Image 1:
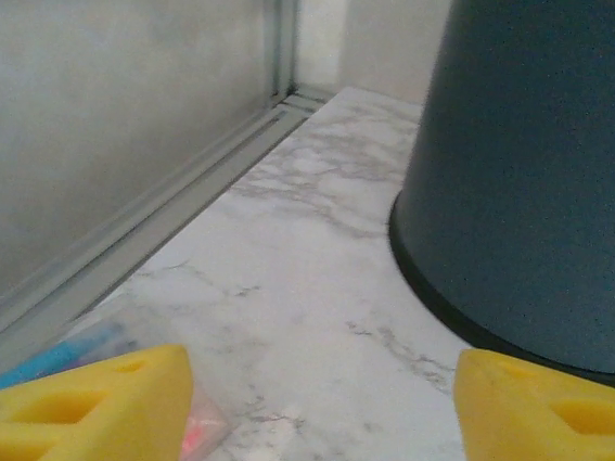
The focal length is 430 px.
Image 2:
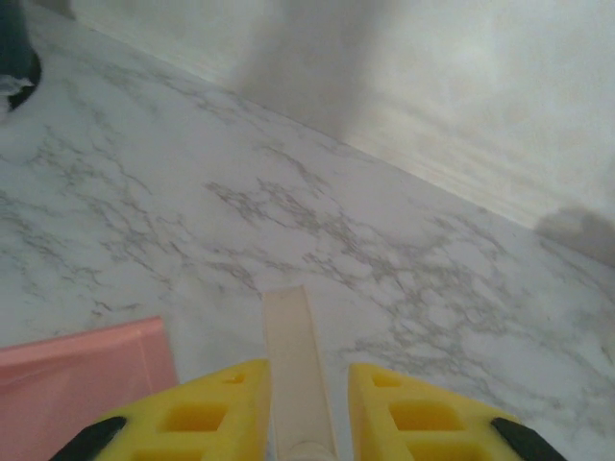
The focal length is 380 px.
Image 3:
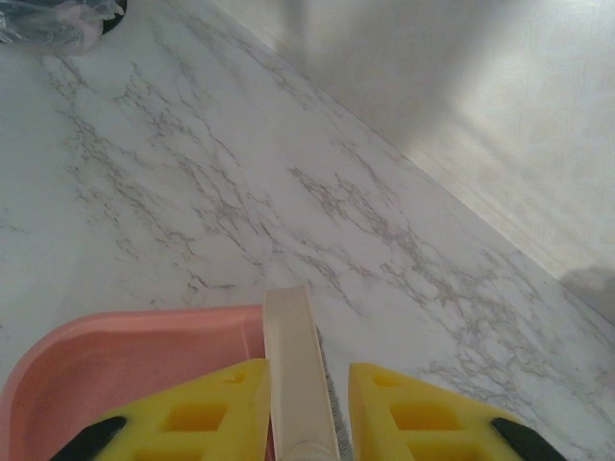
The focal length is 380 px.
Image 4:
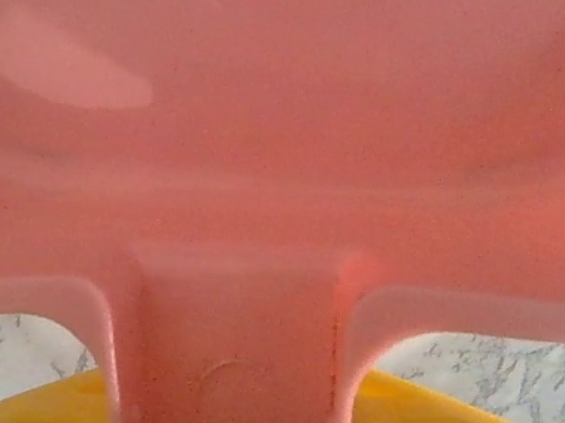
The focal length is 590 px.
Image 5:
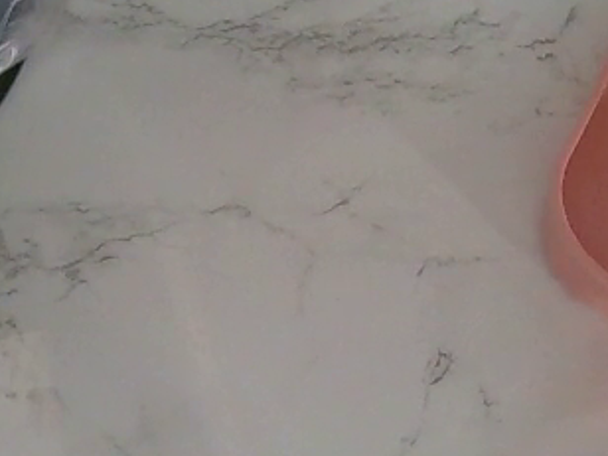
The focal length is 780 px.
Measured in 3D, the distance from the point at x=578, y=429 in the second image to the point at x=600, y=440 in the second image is 19 millimeters.
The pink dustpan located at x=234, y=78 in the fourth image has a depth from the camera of 86 millimeters.
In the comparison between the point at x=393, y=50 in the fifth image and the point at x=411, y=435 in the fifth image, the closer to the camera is the point at x=411, y=435 in the fifth image.
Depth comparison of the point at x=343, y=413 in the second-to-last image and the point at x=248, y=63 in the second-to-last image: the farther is the point at x=248, y=63 in the second-to-last image.
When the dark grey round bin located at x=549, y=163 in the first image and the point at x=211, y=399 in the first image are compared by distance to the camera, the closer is the dark grey round bin located at x=549, y=163 in the first image.
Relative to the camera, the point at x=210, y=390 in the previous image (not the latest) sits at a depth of 61 millimeters.
